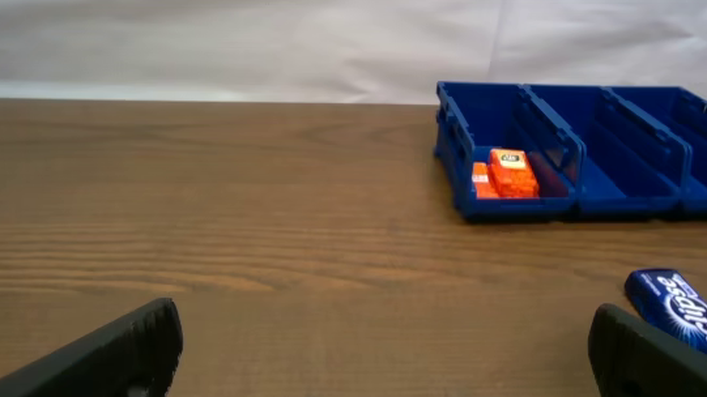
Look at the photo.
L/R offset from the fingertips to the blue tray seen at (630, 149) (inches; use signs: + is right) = +9.4
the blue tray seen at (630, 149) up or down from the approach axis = down
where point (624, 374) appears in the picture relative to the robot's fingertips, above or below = below
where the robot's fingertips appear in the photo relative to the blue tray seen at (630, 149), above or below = below
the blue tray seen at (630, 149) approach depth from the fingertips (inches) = 13.5
